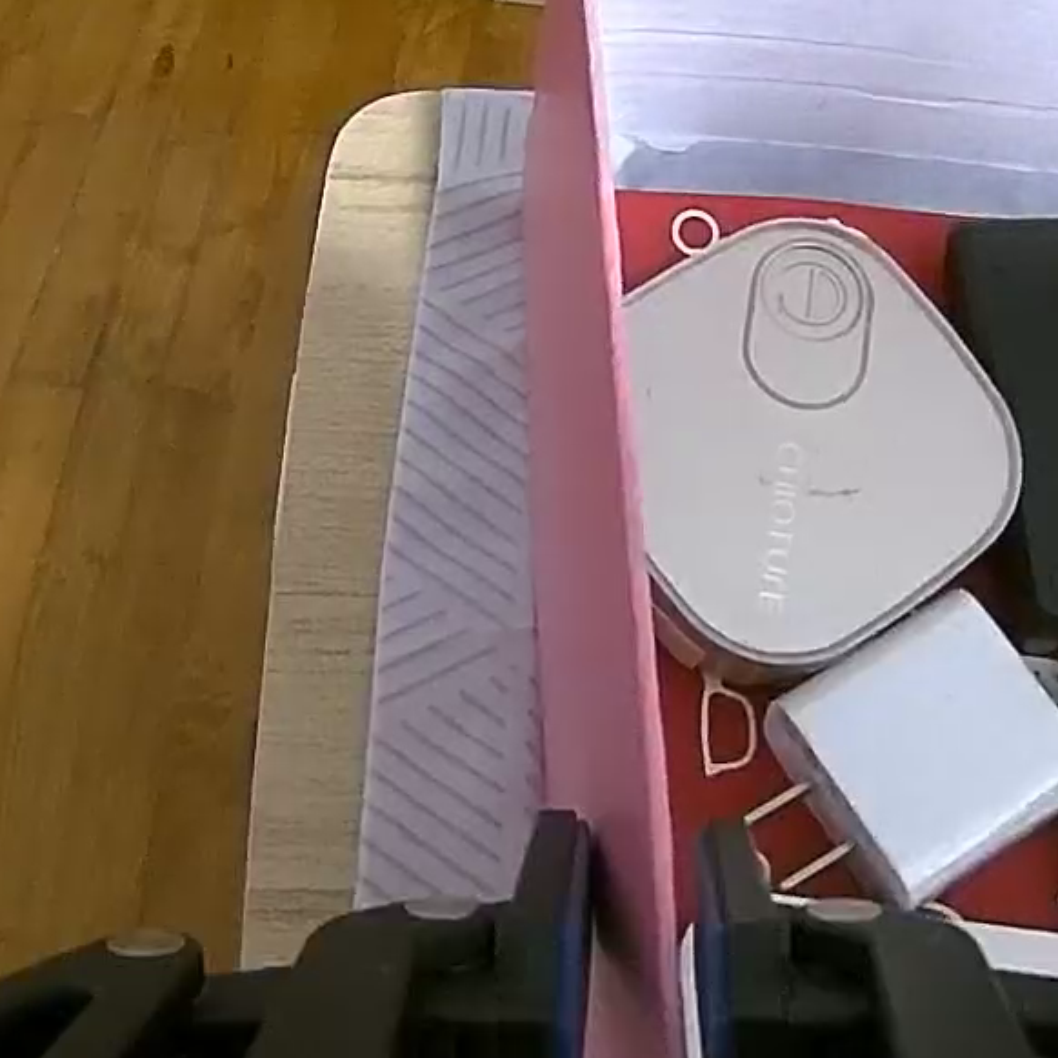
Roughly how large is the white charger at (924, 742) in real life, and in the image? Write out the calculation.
Physical size ≈ 4.2 cm
Edges: (861, 649), (997, 851)
Apparent size = √((997 - 861)² + (851 - 649)²) = 244 px
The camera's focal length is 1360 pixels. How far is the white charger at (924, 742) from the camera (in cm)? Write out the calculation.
Distance from the camera = focal length × physical size / apparent size = 1360 × 4.2 / 244 = 23.4 cm
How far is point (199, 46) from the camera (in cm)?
122.6
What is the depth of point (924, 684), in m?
0.230
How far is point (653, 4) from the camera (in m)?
0.245
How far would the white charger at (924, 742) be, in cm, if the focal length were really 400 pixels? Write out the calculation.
Distance from the camera = focal length × physical size / apparent size = 400 × 4.2 / 244 = 6.9 cm
